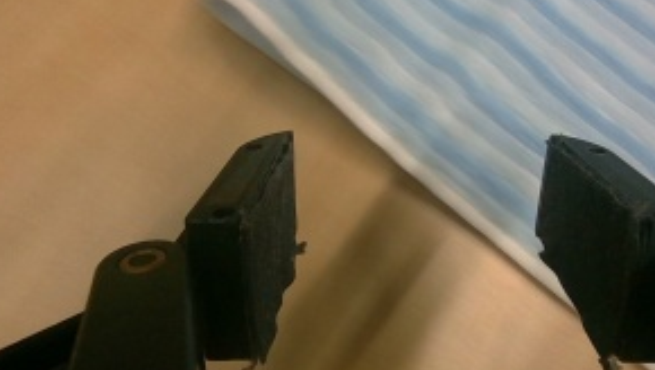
[INFO] distance from camera to the cloth @ (595, 30): 159 mm.
[INFO] depth at the surface at (143, 233): 151 mm.
[INFO] range to the surface at (434, 276): 149 mm.
[INFO] the surface at (188, 55) camera range: 159 mm.
[INFO] the surface at (330, 161) depth value: 154 mm.
[INFO] the cloth @ (595, 30) / the surface at (238, 118) distance: 125 mm.
